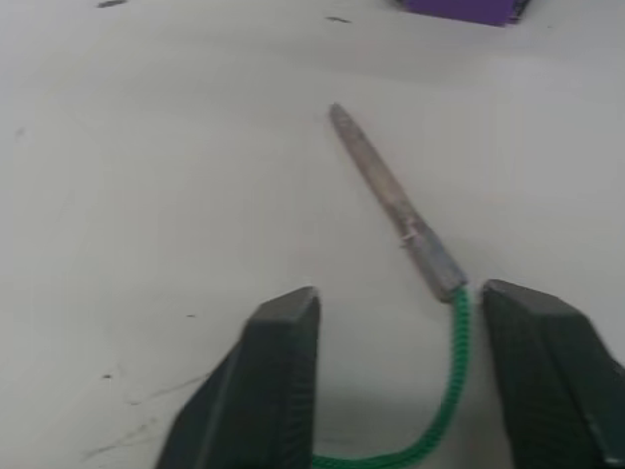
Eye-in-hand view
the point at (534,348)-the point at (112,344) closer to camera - the point at (534,348)
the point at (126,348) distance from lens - 10.2 cm
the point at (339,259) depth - 10.7 cm
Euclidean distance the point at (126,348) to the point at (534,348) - 7.3 cm
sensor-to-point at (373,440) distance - 8.8 cm
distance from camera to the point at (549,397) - 6.5 cm
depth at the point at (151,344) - 10.2 cm
